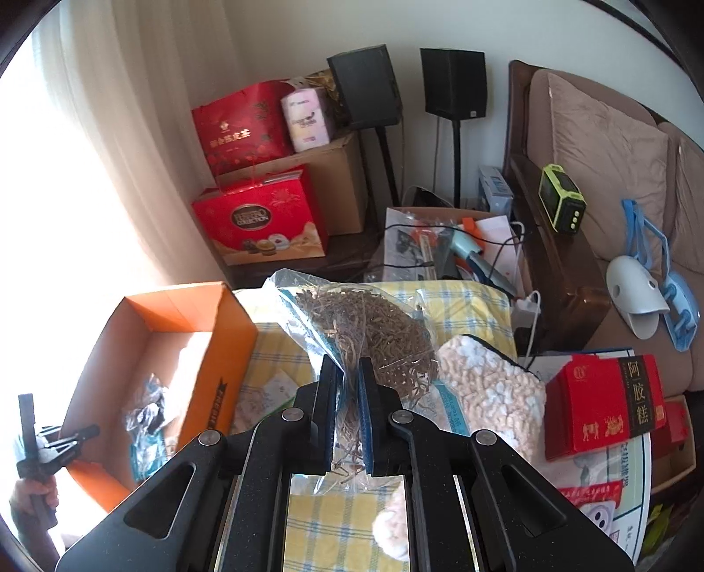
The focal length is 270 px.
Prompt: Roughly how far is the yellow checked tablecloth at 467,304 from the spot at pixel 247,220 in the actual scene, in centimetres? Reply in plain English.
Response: In the real scene, the yellow checked tablecloth at 467,304 and the spot at pixel 247,220 are separated by 57 centimetres, point to point.

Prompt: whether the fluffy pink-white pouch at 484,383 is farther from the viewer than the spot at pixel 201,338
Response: no

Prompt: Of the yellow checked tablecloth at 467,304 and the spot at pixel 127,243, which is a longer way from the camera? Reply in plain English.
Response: In this photo, of the yellow checked tablecloth at 467,304 and the spot at pixel 127,243, the more distant one is the spot at pixel 127,243.

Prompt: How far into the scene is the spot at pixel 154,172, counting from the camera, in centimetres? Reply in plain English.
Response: The distance between the lens and the spot at pixel 154,172 is 43 centimetres.

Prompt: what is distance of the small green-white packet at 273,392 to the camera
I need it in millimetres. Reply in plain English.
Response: From the viewpoint of this photo, the small green-white packet at 273,392 is 285 millimetres away.

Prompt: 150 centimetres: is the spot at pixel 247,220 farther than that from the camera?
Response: no

